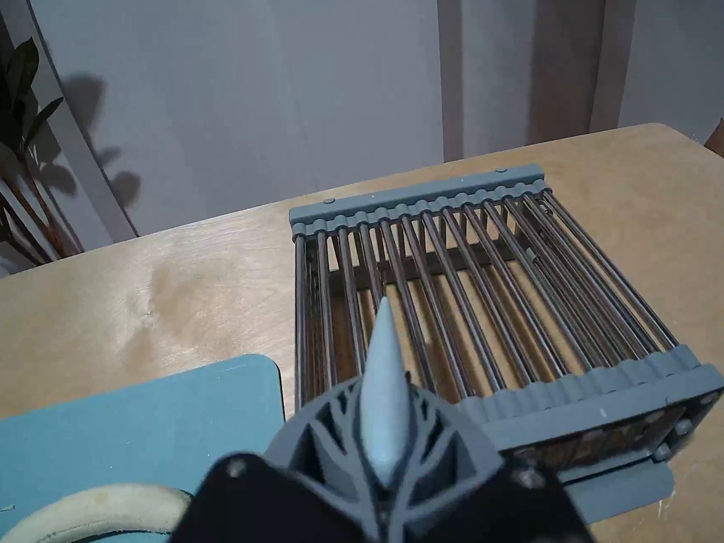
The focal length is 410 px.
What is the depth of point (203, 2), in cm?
122.0
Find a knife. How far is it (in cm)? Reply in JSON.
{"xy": [383, 393], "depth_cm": 10.6}
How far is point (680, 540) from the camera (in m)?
0.197
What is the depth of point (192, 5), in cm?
121.6
